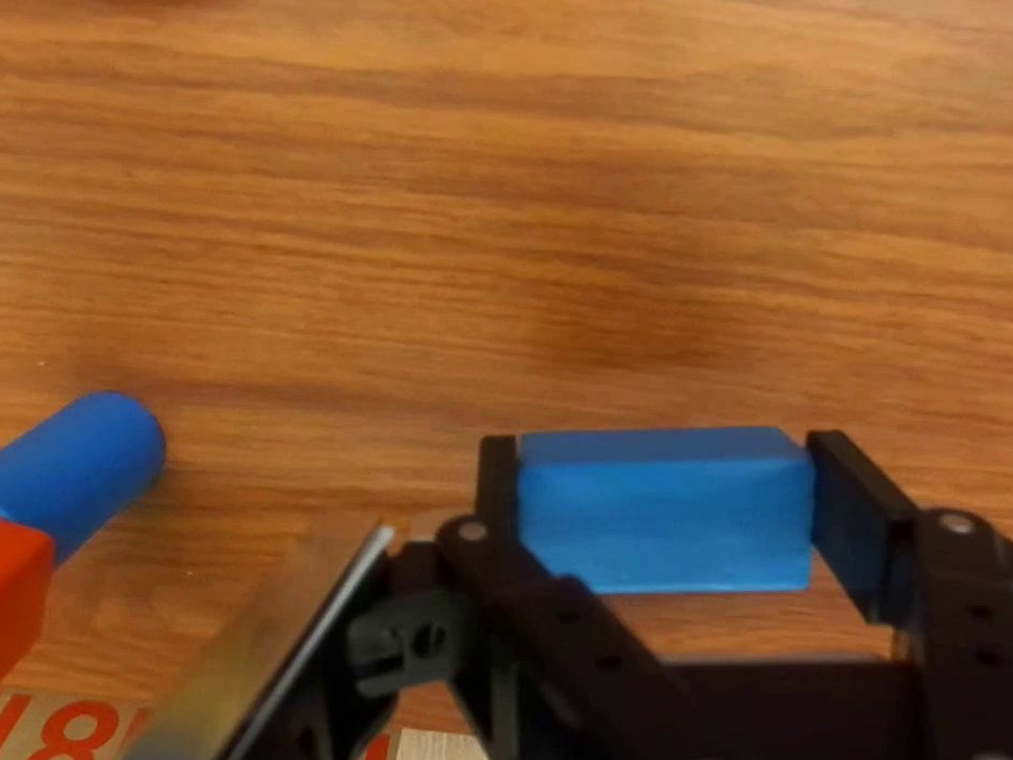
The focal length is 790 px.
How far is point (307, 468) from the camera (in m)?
0.233
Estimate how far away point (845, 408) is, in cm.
22.0
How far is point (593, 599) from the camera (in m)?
0.097
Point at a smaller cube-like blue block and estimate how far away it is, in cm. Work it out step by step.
Location: (662, 511)
Edges: (664, 431), (667, 592)
Span in the image = sqrt((667 - 664)**2 + (592 - 431)**2) = 161 px
True span ~ 3.3 cm
Depth = focal length * true span / span in the image = 790 * 3.3 / 161 = 16.2 cm
